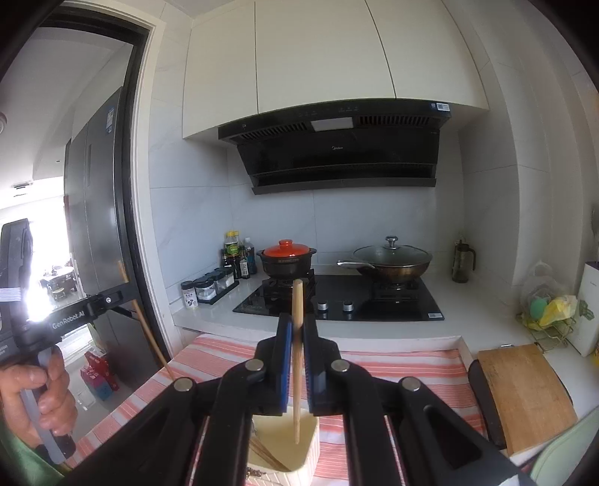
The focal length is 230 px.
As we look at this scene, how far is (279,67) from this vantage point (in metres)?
0.646

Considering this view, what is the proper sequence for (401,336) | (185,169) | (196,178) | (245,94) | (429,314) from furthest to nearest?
1. (196,178)
2. (185,169)
3. (245,94)
4. (429,314)
5. (401,336)

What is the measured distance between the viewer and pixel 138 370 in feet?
3.291

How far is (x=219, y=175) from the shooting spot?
112.9 cm

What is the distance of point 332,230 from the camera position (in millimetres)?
1143

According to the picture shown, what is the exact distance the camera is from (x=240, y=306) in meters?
0.863

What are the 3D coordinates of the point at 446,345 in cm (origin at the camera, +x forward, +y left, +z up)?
(53.3, -44.2, -25.5)

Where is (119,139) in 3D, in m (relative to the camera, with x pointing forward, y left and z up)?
(0.598, 0.676, 0.457)

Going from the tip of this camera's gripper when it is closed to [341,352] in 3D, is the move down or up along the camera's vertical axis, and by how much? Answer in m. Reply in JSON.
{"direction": "down", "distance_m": 0.238}

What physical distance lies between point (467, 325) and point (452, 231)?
0.584 meters

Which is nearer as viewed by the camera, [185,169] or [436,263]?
[185,169]

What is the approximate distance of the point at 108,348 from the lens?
114.5 cm

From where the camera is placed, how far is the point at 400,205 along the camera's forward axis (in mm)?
1010

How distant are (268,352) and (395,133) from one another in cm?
95.5

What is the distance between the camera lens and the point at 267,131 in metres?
0.810

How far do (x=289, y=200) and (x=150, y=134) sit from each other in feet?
2.477

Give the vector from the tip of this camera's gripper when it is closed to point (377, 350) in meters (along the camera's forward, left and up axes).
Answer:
(0.469, -0.235, -0.229)

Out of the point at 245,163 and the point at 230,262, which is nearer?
the point at 245,163

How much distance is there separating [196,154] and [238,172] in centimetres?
30.3

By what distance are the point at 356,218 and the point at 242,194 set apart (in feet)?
2.088

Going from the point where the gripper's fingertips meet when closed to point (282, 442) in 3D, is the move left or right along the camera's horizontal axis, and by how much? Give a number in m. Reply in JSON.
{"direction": "left", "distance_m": 0.023}

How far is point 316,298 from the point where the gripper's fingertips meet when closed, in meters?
0.774

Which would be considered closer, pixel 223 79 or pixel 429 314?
pixel 429 314

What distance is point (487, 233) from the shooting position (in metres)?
0.683

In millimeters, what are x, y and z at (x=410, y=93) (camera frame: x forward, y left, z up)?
(555, -390, 560)

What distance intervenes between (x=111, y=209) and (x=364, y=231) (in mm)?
1181

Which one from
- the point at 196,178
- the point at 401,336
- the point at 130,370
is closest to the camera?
the point at 401,336
